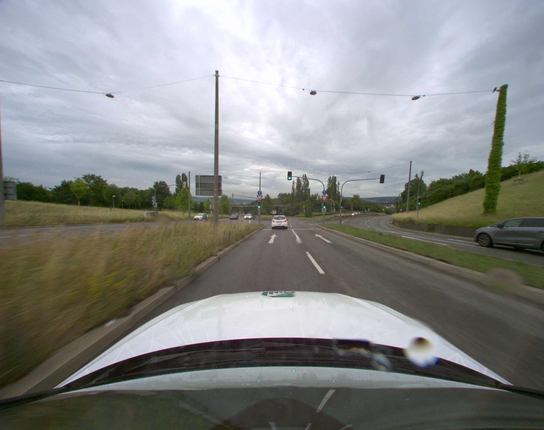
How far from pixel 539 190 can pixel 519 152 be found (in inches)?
401

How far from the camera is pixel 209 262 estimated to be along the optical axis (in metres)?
6.19

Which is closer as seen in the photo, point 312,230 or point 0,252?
point 0,252

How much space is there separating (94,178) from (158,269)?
88.6 m

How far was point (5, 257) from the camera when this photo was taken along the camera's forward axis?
3768mm

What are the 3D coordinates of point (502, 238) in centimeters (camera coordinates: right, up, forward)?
(1110, -117, 994)

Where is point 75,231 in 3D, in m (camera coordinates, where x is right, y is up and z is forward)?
(-4.93, -0.44, 5.01)

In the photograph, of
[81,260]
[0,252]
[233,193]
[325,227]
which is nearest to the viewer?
[0,252]

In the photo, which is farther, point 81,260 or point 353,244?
point 353,244

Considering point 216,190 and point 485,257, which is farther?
point 216,190

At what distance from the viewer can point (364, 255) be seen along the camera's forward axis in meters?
7.45

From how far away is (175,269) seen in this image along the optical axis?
4219 mm

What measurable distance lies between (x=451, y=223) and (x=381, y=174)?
919 centimetres

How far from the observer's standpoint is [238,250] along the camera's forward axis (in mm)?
9022

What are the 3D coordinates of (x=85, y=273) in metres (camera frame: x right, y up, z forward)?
(-3.30, -1.02, 3.53)

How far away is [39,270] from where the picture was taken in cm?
337

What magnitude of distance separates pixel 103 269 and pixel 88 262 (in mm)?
373

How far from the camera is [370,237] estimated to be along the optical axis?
11.0 metres

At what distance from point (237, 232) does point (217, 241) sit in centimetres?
228

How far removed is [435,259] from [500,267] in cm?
131

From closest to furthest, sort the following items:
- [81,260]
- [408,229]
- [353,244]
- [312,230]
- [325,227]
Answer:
1. [81,260]
2. [353,244]
3. [312,230]
4. [325,227]
5. [408,229]

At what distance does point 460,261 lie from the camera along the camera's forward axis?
215 inches

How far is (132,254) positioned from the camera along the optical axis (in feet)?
15.2
